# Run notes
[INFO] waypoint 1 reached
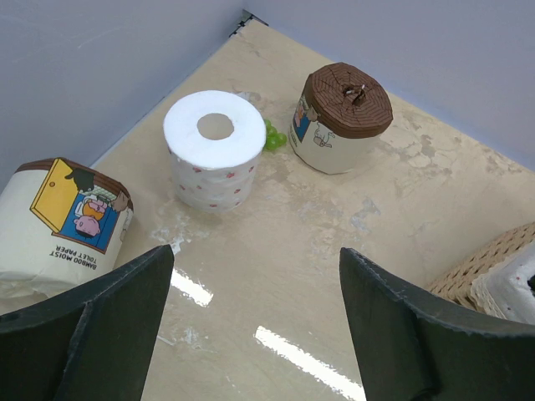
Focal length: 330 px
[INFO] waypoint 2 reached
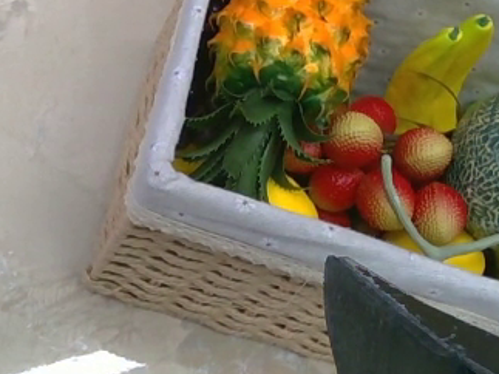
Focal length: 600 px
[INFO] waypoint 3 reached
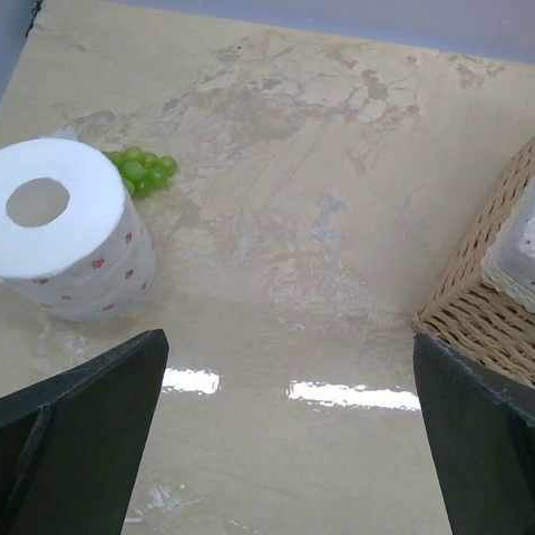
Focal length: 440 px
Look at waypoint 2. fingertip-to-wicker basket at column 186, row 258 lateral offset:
0.5 in to the right.
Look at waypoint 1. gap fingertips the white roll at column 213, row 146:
8.6 in.
